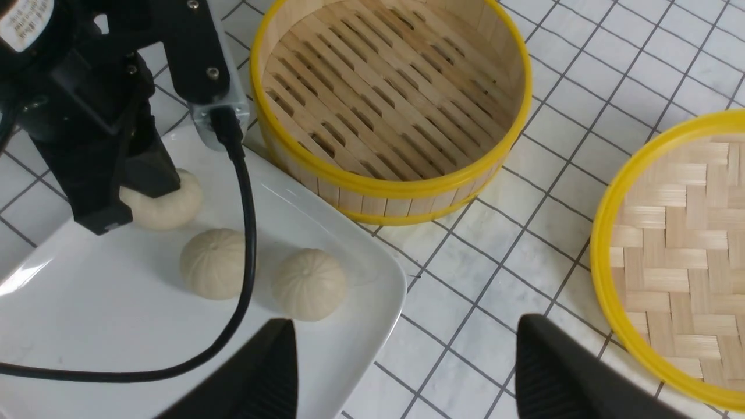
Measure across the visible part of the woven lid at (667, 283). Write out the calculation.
True span ≈ 18.4 cm
Endpoints: (667, 131), (667, 383)
Apparent span = 383 - 131 = 252 px
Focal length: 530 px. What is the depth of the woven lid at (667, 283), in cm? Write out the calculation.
Distance from the camera = focal length · true span / apparent span = 530 · 18.4 / 252 = 38.7 cm
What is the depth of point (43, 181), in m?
0.422
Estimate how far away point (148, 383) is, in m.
0.364
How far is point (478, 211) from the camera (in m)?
0.436
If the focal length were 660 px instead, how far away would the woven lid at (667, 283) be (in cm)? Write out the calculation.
Distance from the camera = focal length · true span / apparent span = 660 · 18.4 / 252 = 48.2 cm
